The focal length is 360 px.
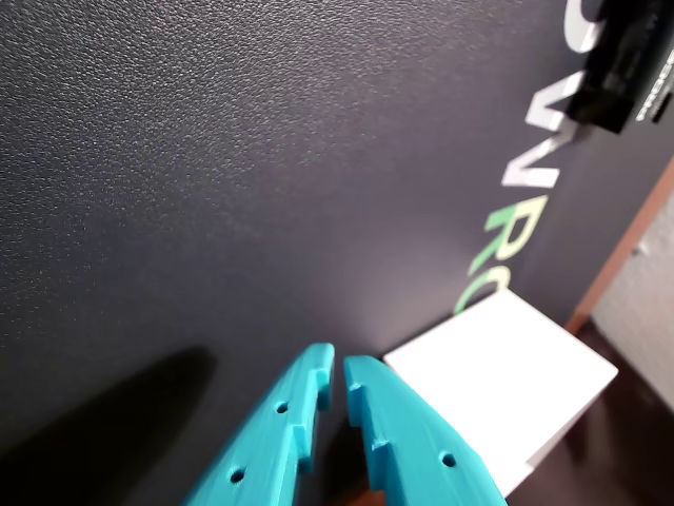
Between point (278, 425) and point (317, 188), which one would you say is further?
point (317, 188)

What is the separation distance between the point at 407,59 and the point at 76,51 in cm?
10.2

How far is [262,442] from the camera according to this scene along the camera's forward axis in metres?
0.09

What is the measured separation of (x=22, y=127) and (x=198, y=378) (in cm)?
10.7

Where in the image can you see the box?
(507, 380)

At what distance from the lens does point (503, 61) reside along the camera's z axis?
0.516 ft

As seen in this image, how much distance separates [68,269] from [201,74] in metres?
0.06

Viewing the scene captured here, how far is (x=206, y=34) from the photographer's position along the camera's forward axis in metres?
0.09

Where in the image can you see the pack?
[627, 62]

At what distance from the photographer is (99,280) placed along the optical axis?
0.352ft

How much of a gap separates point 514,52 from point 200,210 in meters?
0.15

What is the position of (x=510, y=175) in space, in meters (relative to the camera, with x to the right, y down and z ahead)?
(0.116, -0.058, 0.209)

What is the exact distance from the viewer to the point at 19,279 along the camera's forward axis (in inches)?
3.74

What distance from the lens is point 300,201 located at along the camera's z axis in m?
0.14

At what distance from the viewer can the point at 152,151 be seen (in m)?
0.10

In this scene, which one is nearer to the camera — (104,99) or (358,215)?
(104,99)

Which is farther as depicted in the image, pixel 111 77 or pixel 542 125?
pixel 542 125

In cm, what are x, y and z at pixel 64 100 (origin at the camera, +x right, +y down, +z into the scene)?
(-5.4, -3.9, 8.2)

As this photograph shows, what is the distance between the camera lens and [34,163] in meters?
0.08
